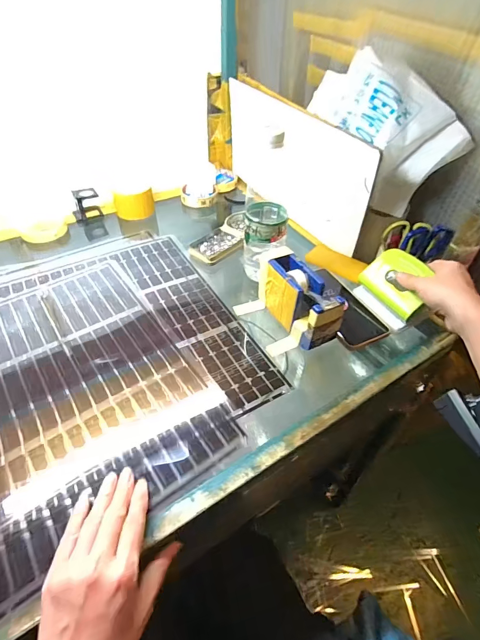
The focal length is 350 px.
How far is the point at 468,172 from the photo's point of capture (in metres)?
0.511

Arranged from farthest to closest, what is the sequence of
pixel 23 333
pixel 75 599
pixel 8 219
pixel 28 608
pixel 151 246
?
pixel 8 219, pixel 151 246, pixel 23 333, pixel 28 608, pixel 75 599

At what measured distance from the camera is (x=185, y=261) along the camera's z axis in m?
0.613

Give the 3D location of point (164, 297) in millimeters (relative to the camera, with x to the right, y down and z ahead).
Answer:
(-118, -36, 539)

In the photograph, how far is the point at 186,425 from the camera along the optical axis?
15.25 inches

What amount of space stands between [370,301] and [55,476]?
46.6cm

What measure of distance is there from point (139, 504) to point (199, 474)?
63 mm

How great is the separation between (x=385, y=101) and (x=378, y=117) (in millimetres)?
21

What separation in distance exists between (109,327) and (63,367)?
8.2cm

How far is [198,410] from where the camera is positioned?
0.400m

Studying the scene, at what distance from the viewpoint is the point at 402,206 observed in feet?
1.853

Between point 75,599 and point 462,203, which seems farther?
point 462,203

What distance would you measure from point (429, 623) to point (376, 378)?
2.897ft

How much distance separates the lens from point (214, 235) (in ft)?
2.161

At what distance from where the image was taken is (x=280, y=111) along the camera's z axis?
2.112ft

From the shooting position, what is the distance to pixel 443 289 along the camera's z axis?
412 millimetres

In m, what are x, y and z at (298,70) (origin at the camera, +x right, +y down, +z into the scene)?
(0.136, -0.579, 0.802)

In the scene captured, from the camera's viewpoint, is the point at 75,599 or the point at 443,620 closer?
the point at 75,599

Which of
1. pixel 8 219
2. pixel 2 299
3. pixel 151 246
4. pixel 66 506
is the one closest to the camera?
pixel 66 506

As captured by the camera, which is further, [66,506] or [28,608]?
[66,506]

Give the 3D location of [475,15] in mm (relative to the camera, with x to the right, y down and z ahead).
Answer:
(312, -403, 456)

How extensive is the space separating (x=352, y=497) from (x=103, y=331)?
38.51 inches

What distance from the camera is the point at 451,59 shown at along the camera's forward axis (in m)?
0.488
